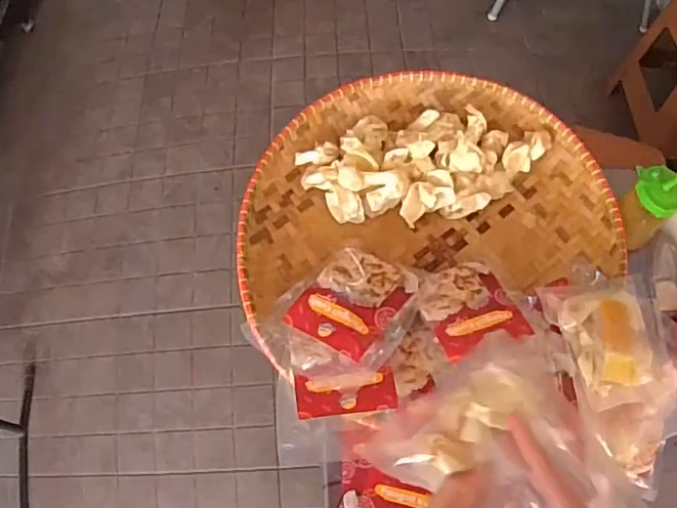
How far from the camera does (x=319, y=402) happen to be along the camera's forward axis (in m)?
0.570

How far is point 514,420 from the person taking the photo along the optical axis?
38.8 cm

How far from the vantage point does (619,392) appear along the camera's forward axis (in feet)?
1.806

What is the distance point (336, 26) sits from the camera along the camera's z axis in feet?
6.079

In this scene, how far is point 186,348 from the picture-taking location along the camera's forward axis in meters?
1.451

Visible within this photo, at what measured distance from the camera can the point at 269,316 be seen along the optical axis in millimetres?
639

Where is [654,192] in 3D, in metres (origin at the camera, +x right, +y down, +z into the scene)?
(0.353, -0.081, 0.613)

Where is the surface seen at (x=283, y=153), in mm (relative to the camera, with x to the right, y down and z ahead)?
(-67, -122, 723)

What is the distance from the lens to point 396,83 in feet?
2.456

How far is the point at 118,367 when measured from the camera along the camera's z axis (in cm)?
142.1

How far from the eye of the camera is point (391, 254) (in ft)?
2.298
